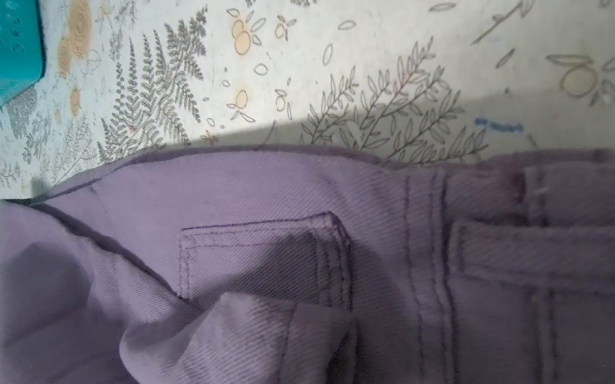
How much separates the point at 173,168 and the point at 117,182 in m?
0.064

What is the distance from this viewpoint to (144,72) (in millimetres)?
232

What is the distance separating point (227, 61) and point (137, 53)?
9.3 centimetres

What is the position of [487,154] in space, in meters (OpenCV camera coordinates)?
(0.057, -0.011, 0.099)

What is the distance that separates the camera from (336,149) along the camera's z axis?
133 mm

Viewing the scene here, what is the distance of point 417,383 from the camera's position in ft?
0.314

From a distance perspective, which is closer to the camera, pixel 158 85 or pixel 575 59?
pixel 575 59

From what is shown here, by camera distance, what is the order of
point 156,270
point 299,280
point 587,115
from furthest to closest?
point 156,270
point 299,280
point 587,115

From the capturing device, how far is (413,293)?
0.320 feet

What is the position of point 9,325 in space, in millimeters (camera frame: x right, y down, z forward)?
(-193, 83, 232)

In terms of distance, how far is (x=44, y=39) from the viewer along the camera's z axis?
1.134 feet

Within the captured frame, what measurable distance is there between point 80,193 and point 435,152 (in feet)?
0.849

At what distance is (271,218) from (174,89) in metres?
0.113

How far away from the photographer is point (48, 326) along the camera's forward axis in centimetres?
23.4

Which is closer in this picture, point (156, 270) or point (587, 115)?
point (587, 115)

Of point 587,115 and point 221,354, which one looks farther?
point 221,354

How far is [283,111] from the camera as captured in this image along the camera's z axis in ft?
0.510

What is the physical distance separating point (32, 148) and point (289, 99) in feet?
1.210

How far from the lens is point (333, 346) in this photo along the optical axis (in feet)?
0.327

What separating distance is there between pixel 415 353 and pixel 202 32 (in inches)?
7.06

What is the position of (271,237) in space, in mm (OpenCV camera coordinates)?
(-14, 19, 142)

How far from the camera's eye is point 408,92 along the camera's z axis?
11.6 cm

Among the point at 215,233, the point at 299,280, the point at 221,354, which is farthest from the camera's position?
the point at 215,233
